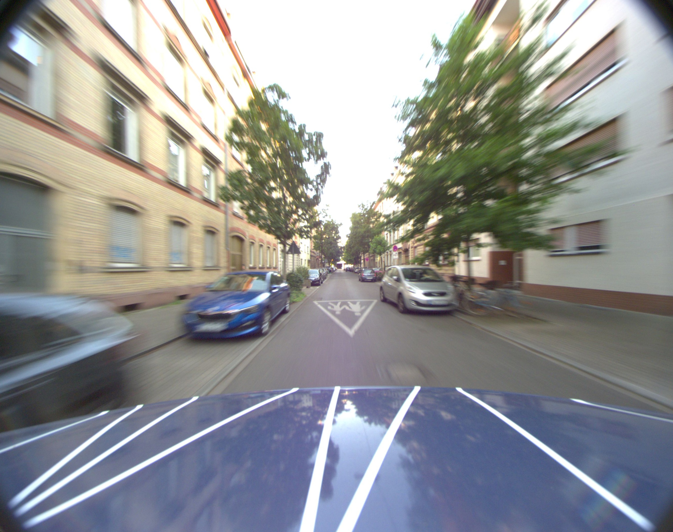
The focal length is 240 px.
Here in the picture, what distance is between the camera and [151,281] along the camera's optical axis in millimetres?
8270

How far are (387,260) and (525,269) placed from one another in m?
32.6

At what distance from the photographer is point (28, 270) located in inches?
207

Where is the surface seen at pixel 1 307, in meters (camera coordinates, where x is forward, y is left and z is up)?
(4.72, 6.72, -0.77)

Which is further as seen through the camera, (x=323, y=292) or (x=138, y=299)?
(x=323, y=292)

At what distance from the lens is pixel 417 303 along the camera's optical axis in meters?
7.10

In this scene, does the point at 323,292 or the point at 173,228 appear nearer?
the point at 173,228

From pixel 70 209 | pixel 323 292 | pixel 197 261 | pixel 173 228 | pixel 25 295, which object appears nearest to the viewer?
pixel 25 295

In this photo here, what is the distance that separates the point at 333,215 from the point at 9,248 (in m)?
34.6

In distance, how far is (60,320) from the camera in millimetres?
1804

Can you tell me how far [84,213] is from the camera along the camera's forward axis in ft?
20.0

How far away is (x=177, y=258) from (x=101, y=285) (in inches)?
136

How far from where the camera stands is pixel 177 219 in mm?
9591

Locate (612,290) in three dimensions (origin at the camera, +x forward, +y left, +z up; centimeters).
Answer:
(723, -841, -65)

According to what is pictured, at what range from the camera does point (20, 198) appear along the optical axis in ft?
16.5

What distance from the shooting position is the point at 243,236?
16034 millimetres

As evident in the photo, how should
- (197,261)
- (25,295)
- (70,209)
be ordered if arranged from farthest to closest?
(197,261), (70,209), (25,295)

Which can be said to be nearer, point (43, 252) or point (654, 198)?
point (43, 252)

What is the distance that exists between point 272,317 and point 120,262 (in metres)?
5.38

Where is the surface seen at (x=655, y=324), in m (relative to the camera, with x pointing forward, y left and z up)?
(6.00, -8.07, -1.41)

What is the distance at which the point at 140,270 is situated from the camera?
7784mm

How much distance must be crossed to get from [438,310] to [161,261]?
32.1 ft

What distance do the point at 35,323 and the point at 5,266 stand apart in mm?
5673
